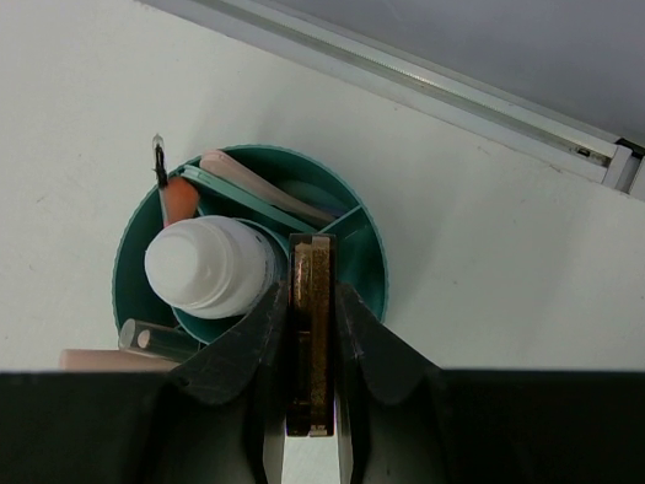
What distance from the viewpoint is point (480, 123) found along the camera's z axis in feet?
1.133

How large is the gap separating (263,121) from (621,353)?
28.7cm

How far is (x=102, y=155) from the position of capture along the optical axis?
368 mm

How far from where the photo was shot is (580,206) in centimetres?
32.5

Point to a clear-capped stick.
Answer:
(150, 337)

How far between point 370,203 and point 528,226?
4.22 inches

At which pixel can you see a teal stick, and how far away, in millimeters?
(248, 197), 270 millimeters

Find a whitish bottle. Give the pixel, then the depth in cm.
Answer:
(208, 267), 17.1 cm

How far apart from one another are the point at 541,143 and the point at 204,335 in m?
0.264

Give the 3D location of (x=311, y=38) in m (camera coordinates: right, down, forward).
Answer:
(-0.009, -0.162, 0.380)

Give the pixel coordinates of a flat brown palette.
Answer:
(312, 316)

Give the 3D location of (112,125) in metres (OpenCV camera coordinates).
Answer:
(-0.164, -0.091, 0.370)

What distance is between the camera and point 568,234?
0.323m

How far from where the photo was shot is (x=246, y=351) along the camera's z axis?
9.1 centimetres

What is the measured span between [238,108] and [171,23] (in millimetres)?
93

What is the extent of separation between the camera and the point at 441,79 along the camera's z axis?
1.167ft

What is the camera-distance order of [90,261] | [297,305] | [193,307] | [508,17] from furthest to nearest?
[90,261] > [508,17] > [193,307] > [297,305]

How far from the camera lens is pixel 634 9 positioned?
26.3 cm

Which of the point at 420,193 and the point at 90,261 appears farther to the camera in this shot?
the point at 90,261

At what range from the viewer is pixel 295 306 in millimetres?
128

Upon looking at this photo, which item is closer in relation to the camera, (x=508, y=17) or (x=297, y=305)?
(x=297, y=305)

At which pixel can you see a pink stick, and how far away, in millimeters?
(178, 197), 251 millimeters

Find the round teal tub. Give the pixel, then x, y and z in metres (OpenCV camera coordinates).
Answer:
[371, 247], at (0.027, 0.003, 0.266)
